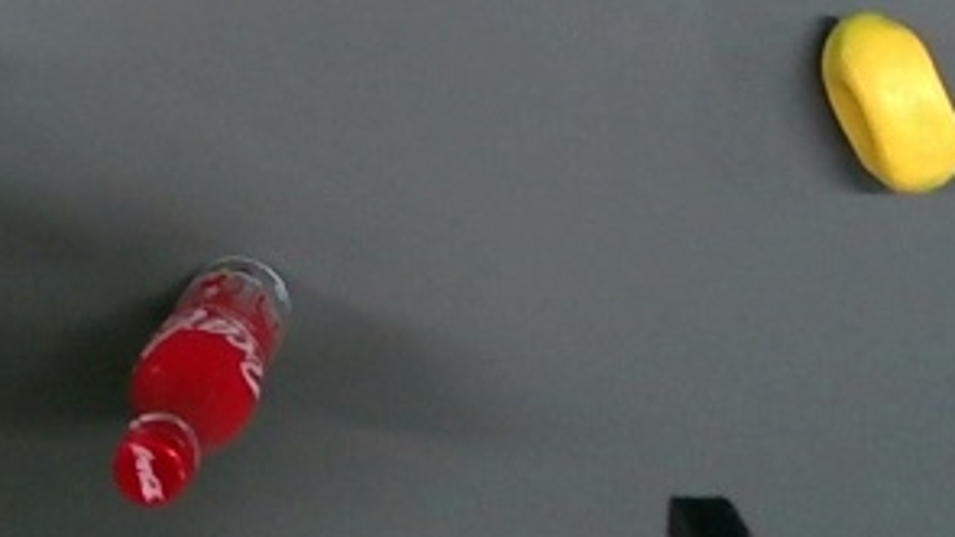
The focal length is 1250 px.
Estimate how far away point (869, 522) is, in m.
0.62
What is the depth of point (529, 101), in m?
0.60
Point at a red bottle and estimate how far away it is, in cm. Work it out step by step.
Position in the image: (195, 393)
Endpoints: (145, 356), (252, 409)
Span in the image = sqrt((252 - 145)^2 + (409 - 356)^2) = 119 px
Real span ≈ 4.9 cm
Distance = focal length * real span / span in the image = 1250 * 4.9 / 119 = 51.5 cm
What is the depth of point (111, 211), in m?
0.62
